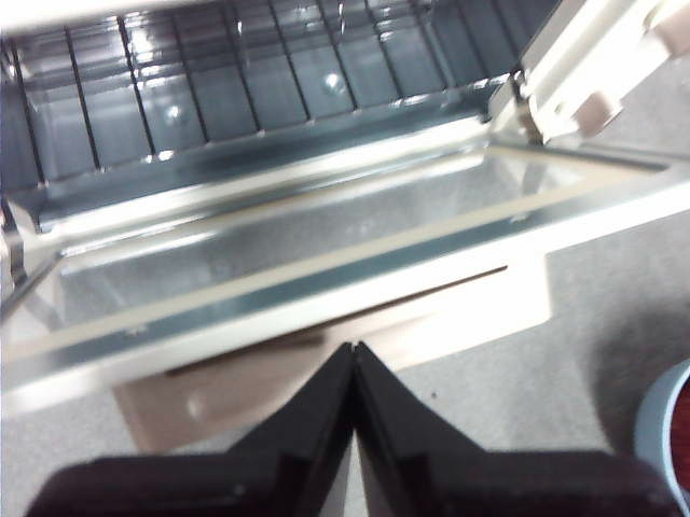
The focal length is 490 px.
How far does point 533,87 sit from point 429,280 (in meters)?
0.147

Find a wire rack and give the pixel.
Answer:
(217, 65)

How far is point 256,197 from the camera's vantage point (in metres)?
0.262

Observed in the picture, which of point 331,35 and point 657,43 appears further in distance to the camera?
point 331,35

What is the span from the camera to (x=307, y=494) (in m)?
0.072

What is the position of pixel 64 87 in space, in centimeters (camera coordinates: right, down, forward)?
(-15.5, -9.2, 26.3)

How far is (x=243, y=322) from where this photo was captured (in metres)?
0.150

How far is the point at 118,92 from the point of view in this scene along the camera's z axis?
26.8cm

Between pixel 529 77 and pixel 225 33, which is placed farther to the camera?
pixel 225 33

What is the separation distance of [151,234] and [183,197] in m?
0.039

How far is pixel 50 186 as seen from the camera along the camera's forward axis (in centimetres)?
22.7

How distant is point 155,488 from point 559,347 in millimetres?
308

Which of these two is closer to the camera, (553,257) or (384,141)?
(384,141)

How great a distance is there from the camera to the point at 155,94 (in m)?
0.269

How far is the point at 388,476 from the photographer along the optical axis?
0.079 meters

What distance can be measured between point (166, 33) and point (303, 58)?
7.5 centimetres

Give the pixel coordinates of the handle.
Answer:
(271, 377)

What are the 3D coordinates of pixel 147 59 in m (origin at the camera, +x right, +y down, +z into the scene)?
(-0.112, -0.109, 0.269)

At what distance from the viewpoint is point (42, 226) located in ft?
0.753
